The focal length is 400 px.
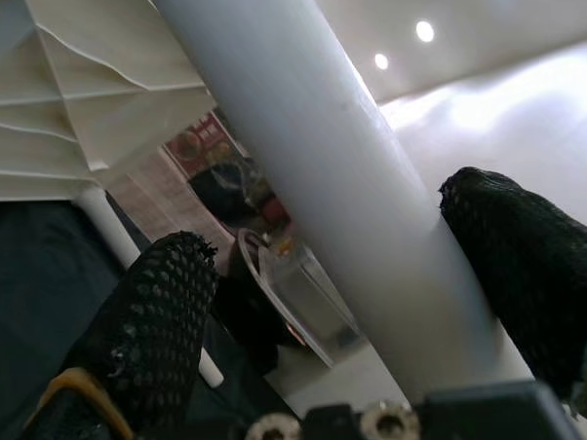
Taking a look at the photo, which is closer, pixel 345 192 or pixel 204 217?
pixel 345 192

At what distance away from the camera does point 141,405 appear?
0.201 feet

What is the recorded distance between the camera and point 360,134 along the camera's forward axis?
8.5 centimetres

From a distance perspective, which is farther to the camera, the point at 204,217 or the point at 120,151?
the point at 204,217

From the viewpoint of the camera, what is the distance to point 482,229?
3.19 inches

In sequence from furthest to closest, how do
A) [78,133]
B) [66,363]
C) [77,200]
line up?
[77,200] → [78,133] → [66,363]

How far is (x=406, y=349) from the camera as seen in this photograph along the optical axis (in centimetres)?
8.6

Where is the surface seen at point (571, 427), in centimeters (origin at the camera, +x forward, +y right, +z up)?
(4.9, 3.5, -2.6)

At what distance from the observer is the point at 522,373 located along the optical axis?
0.082 meters

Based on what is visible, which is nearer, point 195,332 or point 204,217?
point 195,332

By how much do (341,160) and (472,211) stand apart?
0.030m

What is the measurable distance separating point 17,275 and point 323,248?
1.453 ft

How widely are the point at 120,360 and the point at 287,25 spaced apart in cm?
7.1

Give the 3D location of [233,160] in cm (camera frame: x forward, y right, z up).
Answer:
(112.5, -17.2, 17.3)

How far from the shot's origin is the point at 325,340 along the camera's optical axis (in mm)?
886

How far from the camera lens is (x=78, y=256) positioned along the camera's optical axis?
51.3 cm

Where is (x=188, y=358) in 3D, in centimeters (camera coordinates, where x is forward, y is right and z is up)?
(7.6, -2.0, -2.7)

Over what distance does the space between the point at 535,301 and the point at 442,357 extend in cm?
2.4

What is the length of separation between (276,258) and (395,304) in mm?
884

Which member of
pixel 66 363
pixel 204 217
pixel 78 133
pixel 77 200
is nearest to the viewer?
pixel 66 363

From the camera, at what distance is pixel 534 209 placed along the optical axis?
0.072 meters

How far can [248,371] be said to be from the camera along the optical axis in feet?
2.531

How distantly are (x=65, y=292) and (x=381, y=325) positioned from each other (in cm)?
47.3
